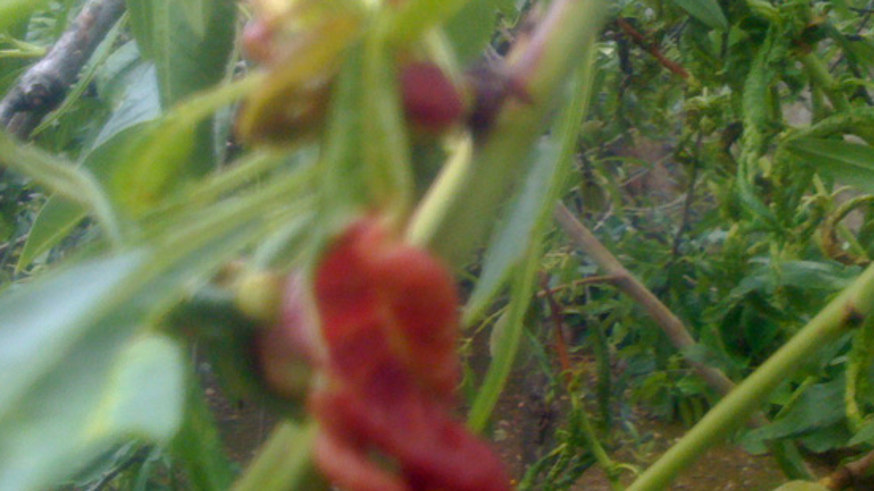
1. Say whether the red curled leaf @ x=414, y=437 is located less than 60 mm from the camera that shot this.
No.
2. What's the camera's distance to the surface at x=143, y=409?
123 mm.
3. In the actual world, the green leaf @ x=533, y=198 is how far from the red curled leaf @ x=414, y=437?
37 mm.
